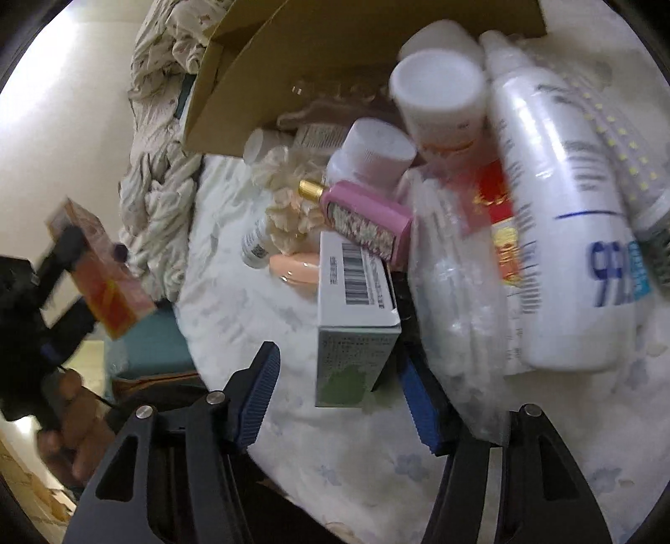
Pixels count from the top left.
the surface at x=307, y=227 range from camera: 14.6 centimeters
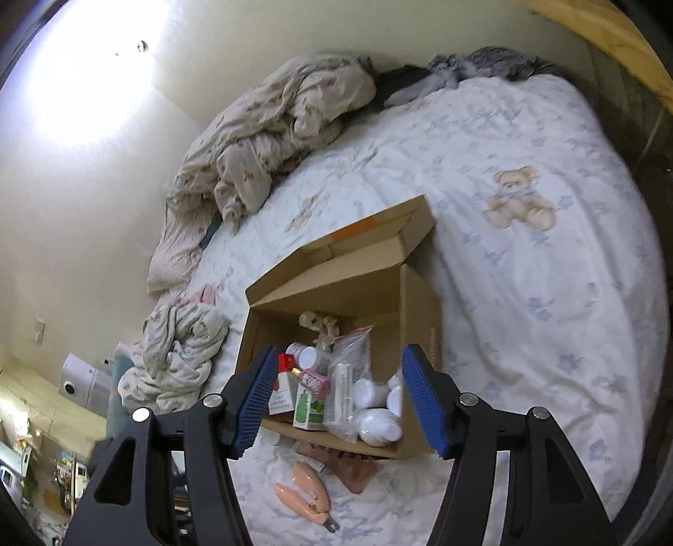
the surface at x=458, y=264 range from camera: 30.3 centimeters
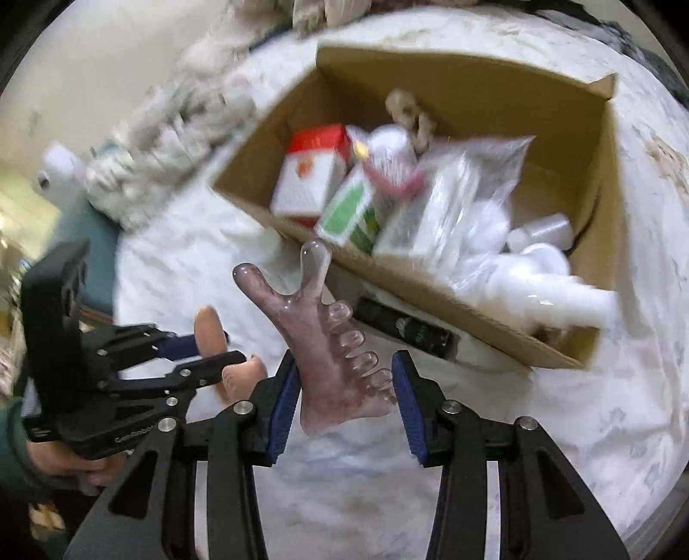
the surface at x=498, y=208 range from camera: 12.5 centimeters
